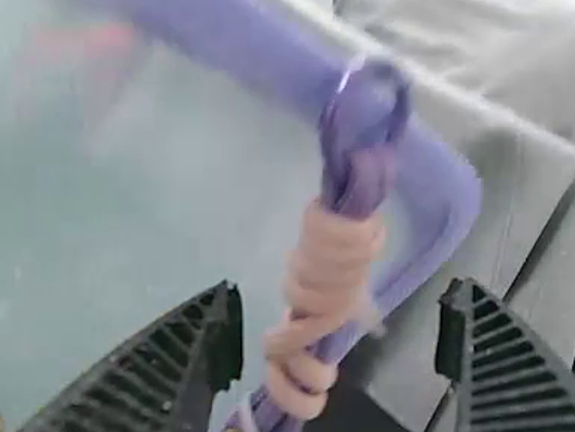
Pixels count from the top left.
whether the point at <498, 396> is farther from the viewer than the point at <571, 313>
No.
